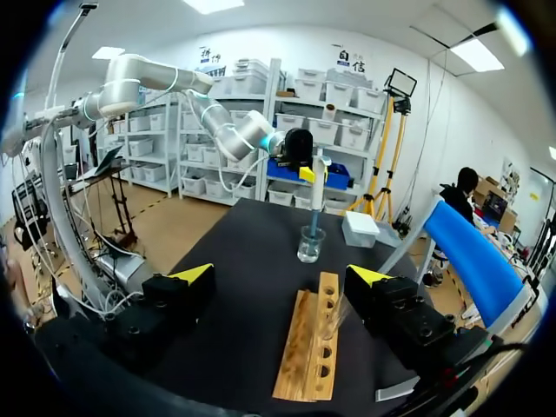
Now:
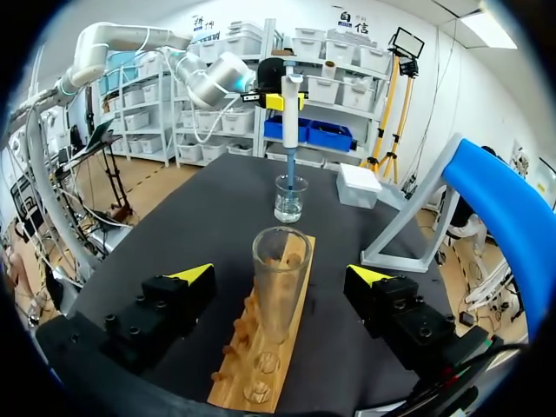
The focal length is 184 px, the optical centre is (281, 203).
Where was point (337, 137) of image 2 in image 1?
[335, 177]
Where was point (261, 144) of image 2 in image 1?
[263, 182]
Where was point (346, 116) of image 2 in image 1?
[343, 155]
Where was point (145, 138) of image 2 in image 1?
[148, 166]
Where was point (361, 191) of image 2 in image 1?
[363, 235]
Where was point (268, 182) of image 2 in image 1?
[287, 228]
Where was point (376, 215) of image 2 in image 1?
[375, 252]
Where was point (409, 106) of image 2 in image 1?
[402, 141]
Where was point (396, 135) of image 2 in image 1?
[390, 172]
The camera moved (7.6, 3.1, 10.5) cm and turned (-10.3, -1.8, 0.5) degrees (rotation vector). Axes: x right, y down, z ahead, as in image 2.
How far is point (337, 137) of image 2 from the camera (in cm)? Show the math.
Same point in image 1: (335, 177)
Lens distortion: small
Without the rotation = (335, 177) rotated by (10.3, 1.8, -0.5) degrees = (343, 141)
Shift in x = 343 − 337 = 6 px, too small to triangulate
Depth ≈ 156.4 cm
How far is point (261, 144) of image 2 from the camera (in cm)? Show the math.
Same point in image 1: (263, 182)
Lens distortion: small
Without the rotation = (263, 182) rotated by (10.3, 1.8, -0.5) degrees = (268, 148)
Shift in x = 268 − 261 = 7 px, too small to triangulate
Depth ≈ 183.2 cm
